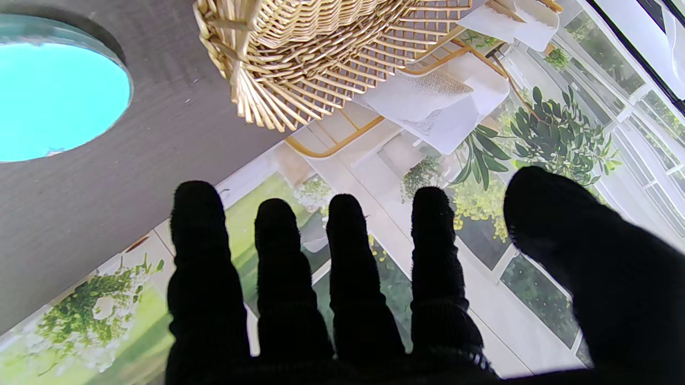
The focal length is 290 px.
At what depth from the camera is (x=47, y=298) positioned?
15.21 inches

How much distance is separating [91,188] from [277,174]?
0.848 feet

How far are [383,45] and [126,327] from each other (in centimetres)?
50.8

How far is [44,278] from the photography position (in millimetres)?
339

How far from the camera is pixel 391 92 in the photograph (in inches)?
22.29

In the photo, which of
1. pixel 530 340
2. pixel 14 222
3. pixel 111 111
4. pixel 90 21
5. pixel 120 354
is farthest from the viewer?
pixel 530 340

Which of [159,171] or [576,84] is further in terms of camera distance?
[576,84]

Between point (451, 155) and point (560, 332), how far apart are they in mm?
364

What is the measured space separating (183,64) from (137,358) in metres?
0.416

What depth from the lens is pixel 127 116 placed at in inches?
8.82

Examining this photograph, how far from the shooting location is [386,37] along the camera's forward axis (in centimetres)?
30.9

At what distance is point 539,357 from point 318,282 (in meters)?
0.384

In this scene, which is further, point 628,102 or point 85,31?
point 628,102

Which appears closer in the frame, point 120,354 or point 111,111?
point 111,111

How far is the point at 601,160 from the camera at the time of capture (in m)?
0.733

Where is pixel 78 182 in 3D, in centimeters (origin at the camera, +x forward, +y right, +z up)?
(24.5, -23.0, 0.6)

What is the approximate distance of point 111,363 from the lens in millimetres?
399

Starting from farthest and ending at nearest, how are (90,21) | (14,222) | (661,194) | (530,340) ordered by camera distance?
(661,194), (530,340), (14,222), (90,21)

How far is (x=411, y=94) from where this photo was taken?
1.893 ft

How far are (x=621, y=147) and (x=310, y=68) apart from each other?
0.921m

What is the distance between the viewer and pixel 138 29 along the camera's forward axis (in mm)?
172

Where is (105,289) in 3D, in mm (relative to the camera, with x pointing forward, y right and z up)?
(420, -354, -146)

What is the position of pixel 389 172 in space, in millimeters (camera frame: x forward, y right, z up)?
(524, 72, 30)
